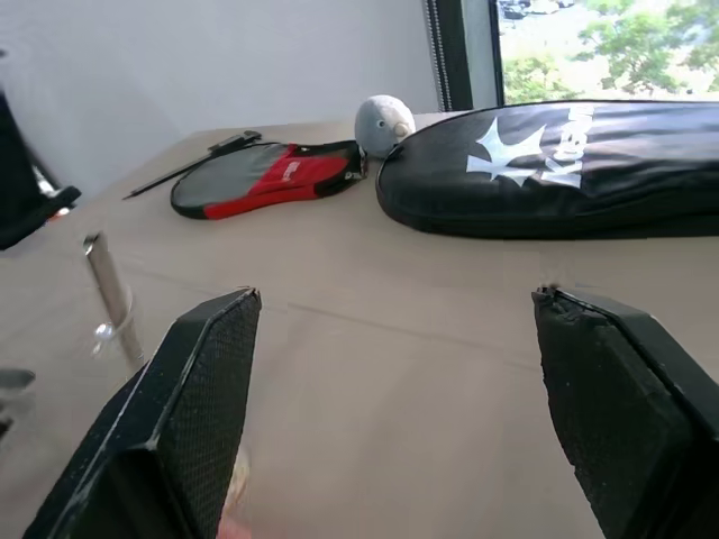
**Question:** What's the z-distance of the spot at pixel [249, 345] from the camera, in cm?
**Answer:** 9.4 cm

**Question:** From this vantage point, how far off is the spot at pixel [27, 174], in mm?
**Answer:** 999 mm

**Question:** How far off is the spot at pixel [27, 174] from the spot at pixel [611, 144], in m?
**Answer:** 1.157 m

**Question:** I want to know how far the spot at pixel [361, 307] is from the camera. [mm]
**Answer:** 318 mm

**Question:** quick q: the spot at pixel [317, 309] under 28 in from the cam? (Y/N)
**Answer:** Y

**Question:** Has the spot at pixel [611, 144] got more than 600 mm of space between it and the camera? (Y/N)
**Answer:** N

